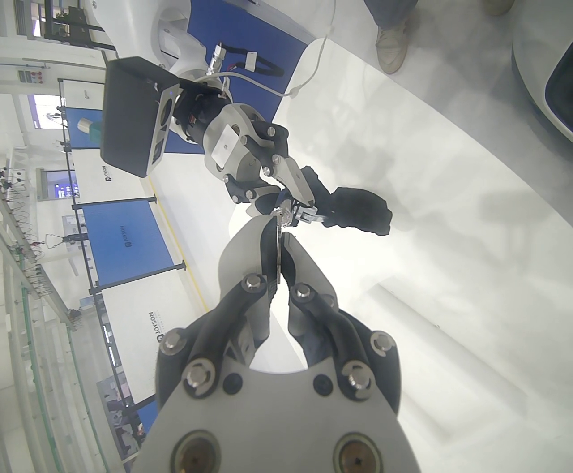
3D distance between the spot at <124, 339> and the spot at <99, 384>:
195 centimeters
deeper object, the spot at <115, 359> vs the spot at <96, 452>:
the spot at <96, 452>
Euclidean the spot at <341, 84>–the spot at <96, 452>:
559 centimeters
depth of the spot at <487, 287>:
26 centimeters
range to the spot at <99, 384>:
343 centimeters
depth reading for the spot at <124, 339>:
256 centimeters
